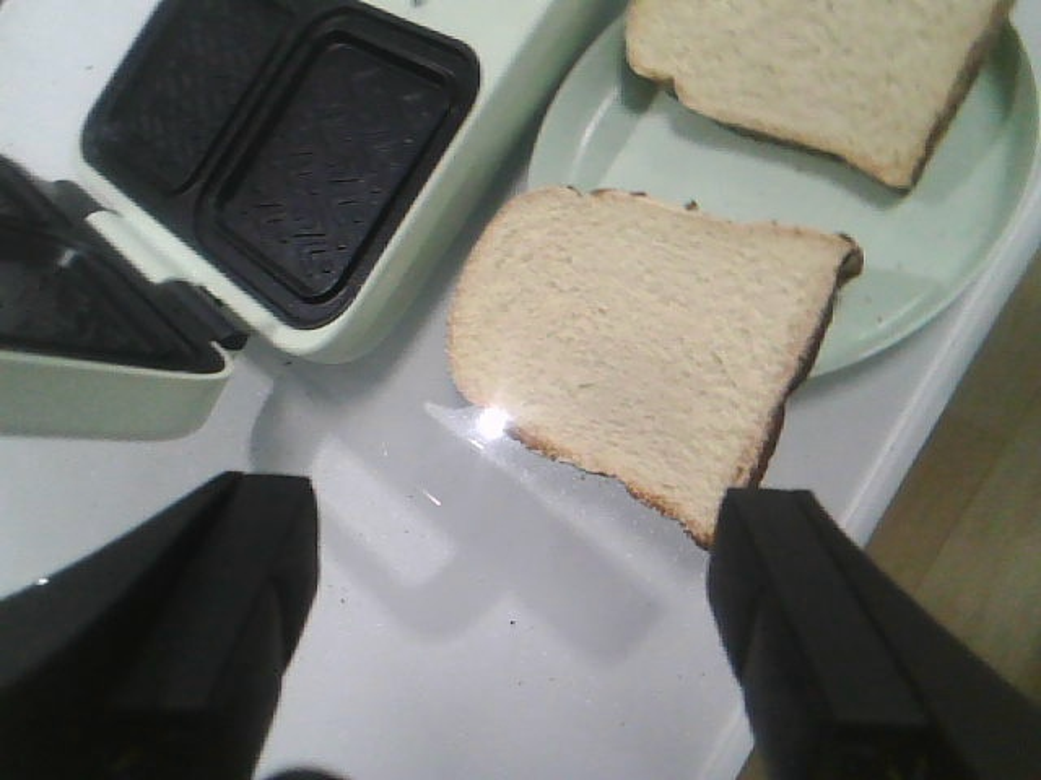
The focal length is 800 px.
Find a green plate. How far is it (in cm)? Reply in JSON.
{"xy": [615, 130], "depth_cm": 35.0}
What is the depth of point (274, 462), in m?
0.398
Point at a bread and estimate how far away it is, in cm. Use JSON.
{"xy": [638, 332], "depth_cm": 28.4}
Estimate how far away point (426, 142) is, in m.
0.327
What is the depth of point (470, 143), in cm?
32.4
